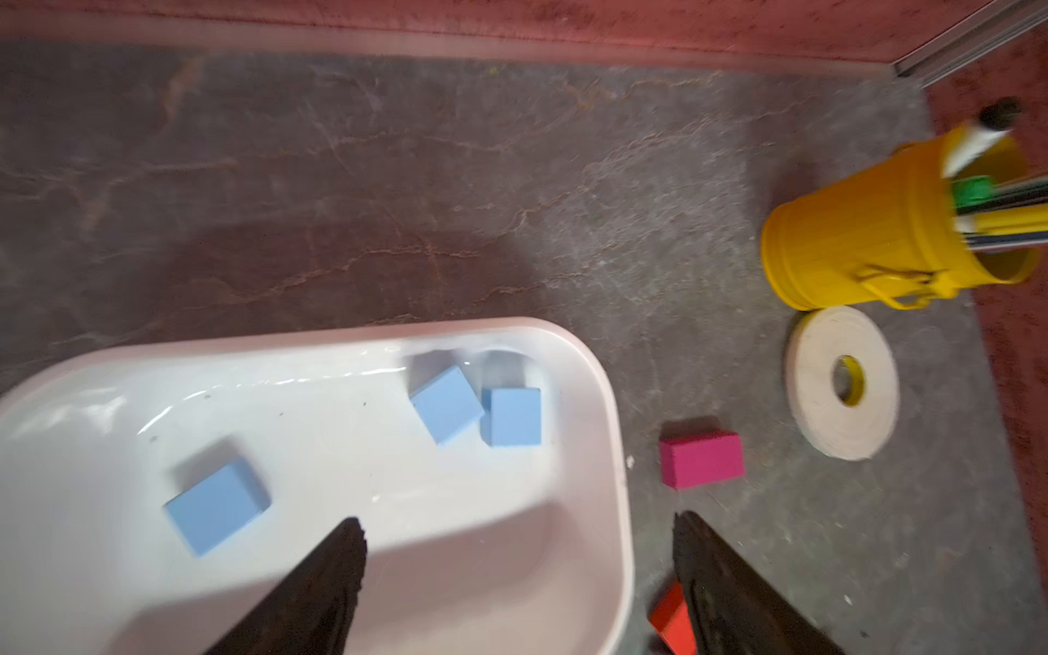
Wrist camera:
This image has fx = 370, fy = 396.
With fingers that open to 3 inches, is the blue cube at [511, 426] narrow enough for the gripper to close around it? Return a boolean. true
Toward the blue cube at [511, 426], how far does the white tub at [500, 551] need to go in each camera direction: left/right, up/down, forward/back? 0.3 inches right, 3.0 inches up, 0.8 inches back
